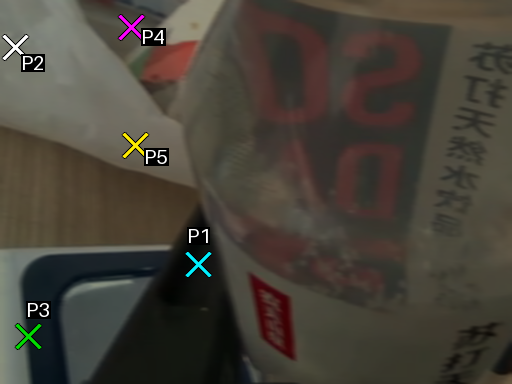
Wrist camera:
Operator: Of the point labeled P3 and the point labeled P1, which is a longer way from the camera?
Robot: the point labeled P3
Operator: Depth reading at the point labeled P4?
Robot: about 38.4 cm
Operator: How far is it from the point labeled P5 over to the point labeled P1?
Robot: about 17.5 cm
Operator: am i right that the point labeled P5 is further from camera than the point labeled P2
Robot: yes
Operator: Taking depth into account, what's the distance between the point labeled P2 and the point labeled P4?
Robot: about 18.4 cm
